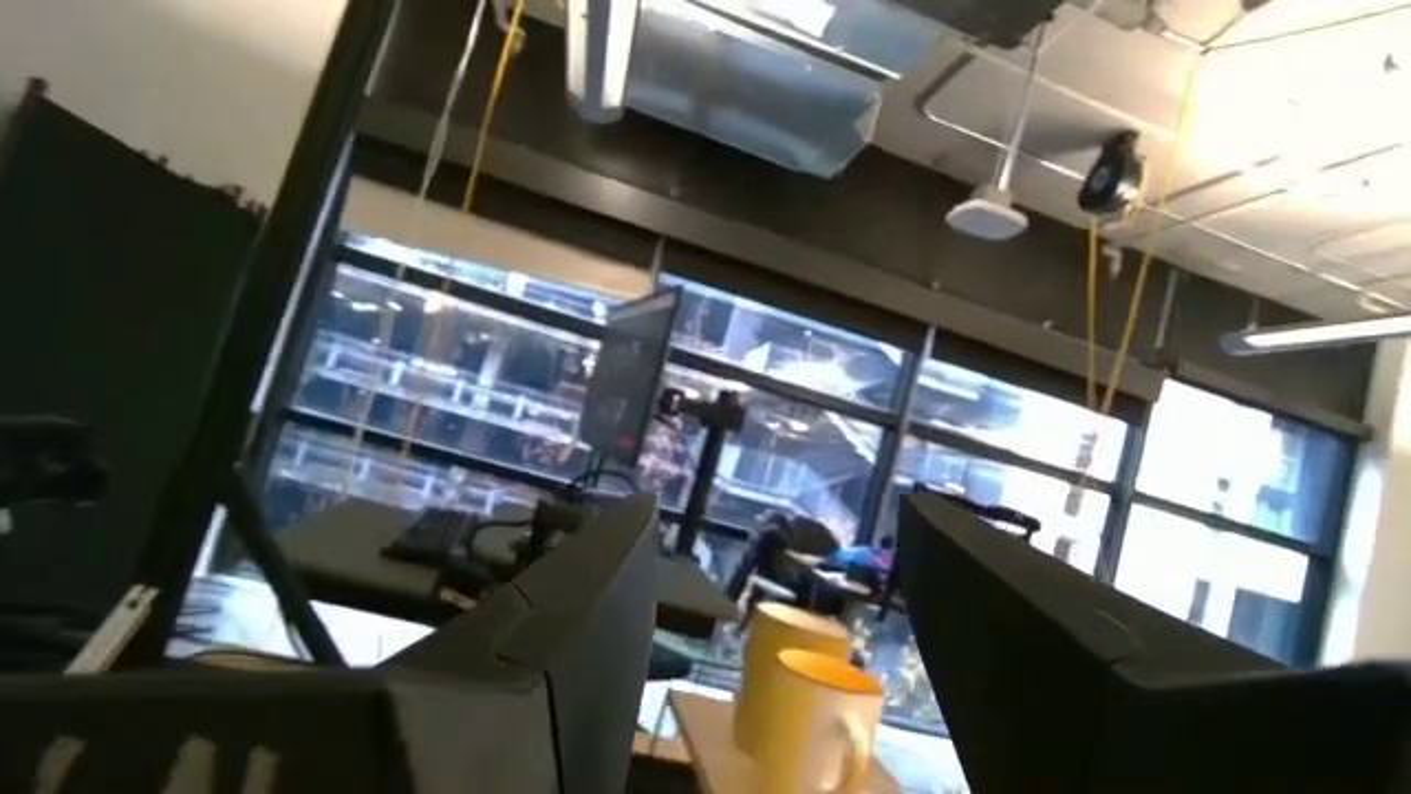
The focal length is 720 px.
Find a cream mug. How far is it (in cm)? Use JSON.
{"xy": [825, 698], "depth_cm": 50.5}
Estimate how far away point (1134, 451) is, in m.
4.51
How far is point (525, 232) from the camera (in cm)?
378.5
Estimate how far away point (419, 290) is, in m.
3.70
